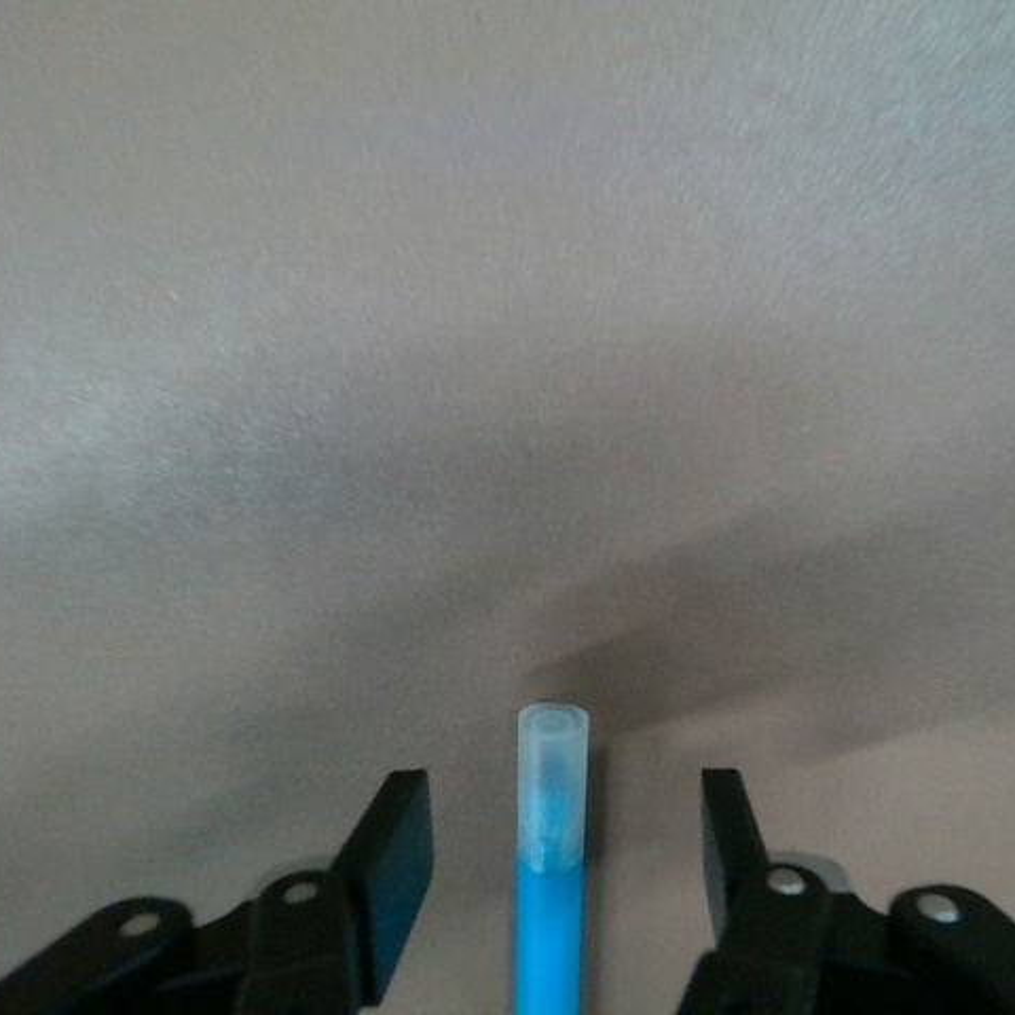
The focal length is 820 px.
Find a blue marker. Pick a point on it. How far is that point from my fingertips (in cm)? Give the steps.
Where the fingertips would meet: at (564, 808), depth ≈ 16.4 cm
Blue marker: at (555, 730), depth ≈ 17.3 cm
Forward = object depth - fingertip depth = 17.3 - 16.4 = 0.9 cm
Right of the fingertips ≈ -0.3 cm
Down from the fingertips ≈ -1.3 cm
Straight-line distance = √(forward² + right² + down²) = √(0.9² + (-0.3)² + (-1.3)²) = 1.6 cm
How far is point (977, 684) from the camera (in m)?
0.173
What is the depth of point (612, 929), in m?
0.197
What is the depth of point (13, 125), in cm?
15.6
